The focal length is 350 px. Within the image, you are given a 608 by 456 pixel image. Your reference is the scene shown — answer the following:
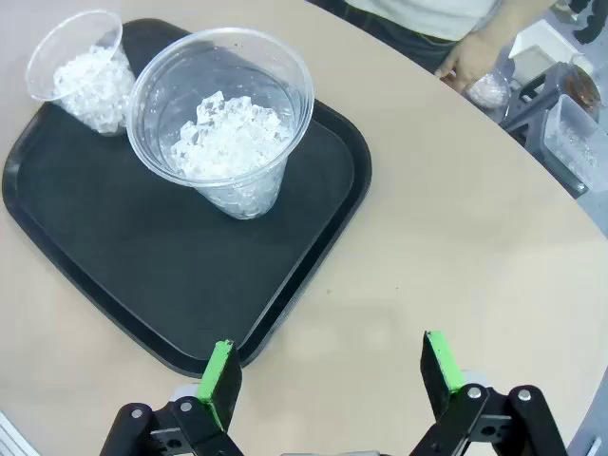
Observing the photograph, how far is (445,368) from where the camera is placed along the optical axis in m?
0.105

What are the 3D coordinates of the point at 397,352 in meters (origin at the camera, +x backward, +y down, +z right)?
(-0.266, 0.093, 0.083)

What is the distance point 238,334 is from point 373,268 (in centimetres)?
12.3

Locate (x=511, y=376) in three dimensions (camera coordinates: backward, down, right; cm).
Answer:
(-25.5, 12.5, 19.5)

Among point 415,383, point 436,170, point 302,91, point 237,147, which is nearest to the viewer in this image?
point 302,91

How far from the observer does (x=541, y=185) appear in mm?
281

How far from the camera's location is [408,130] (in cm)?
29.6

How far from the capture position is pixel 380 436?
0.255 m

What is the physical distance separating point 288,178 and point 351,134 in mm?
69

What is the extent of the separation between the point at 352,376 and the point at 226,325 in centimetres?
11.2

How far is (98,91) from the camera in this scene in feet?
0.748

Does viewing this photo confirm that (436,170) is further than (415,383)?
Yes

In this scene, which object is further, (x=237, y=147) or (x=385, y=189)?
(x=385, y=189)

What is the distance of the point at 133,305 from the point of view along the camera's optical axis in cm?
28.2

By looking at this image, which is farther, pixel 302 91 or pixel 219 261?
pixel 219 261

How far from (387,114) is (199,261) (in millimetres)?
215

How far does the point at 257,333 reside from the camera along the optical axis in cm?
27.2

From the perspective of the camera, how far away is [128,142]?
0.309 m

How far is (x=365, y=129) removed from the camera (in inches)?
11.75

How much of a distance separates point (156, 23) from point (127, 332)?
1.120ft

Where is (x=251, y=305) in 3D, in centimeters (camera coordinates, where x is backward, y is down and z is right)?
(-27.7, 5.4, -3.7)

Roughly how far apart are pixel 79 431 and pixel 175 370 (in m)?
0.146

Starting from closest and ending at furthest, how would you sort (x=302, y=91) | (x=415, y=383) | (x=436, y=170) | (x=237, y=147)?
(x=302, y=91) < (x=237, y=147) < (x=415, y=383) < (x=436, y=170)
